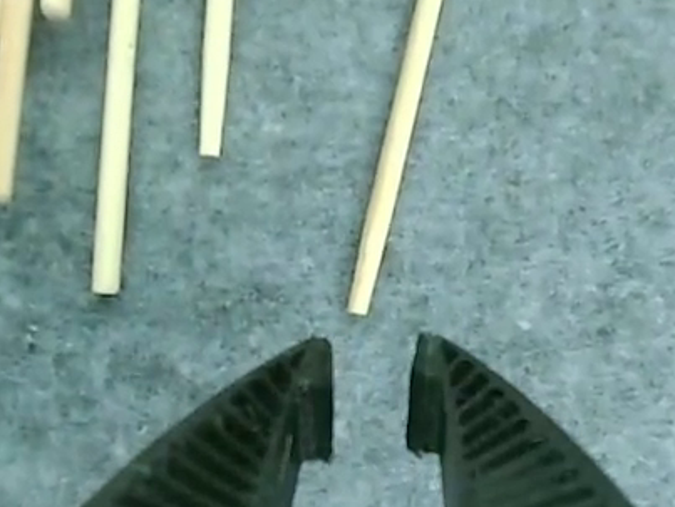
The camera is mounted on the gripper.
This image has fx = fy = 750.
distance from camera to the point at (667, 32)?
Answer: 181 millimeters.
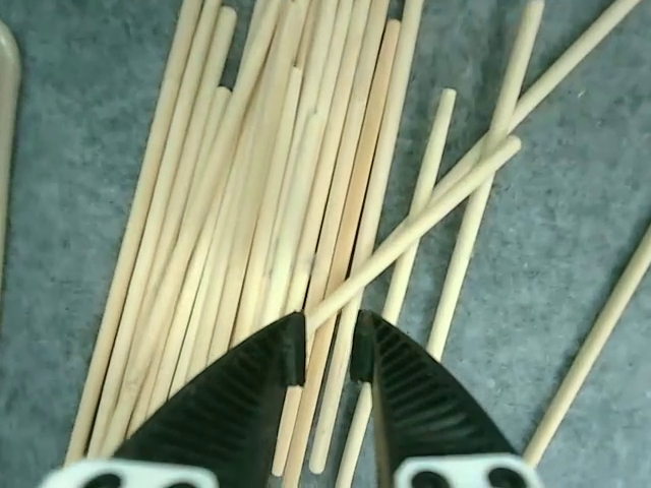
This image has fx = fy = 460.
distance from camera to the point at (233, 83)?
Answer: 161 millimeters.
